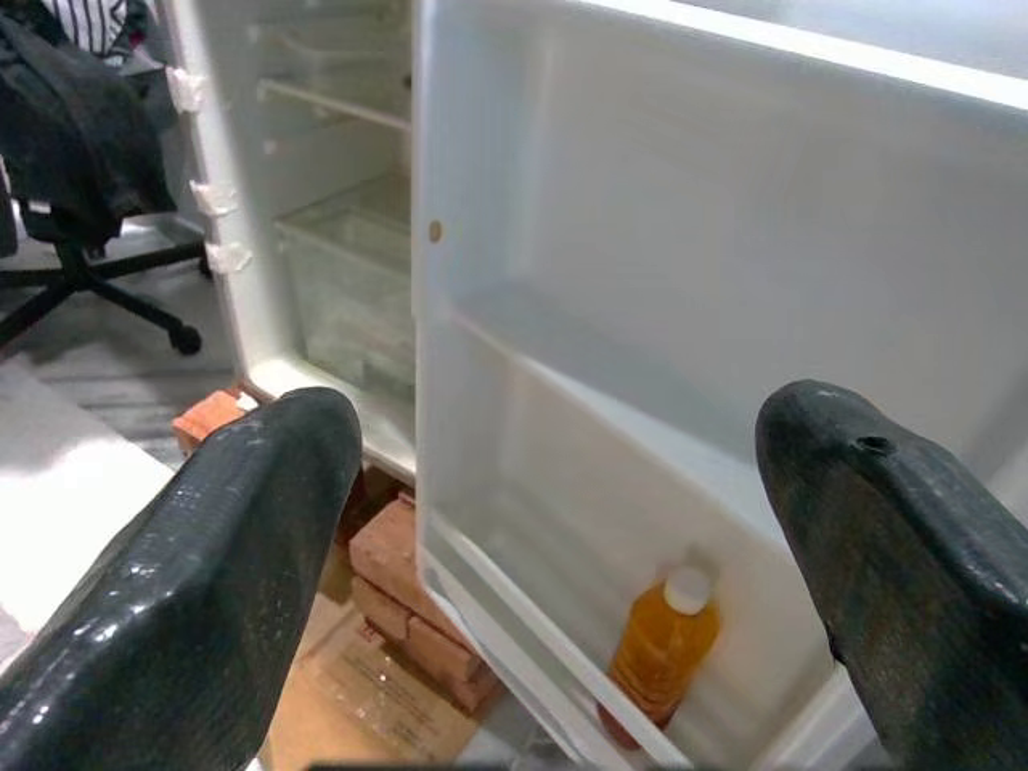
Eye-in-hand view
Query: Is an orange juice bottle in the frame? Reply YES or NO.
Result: YES.
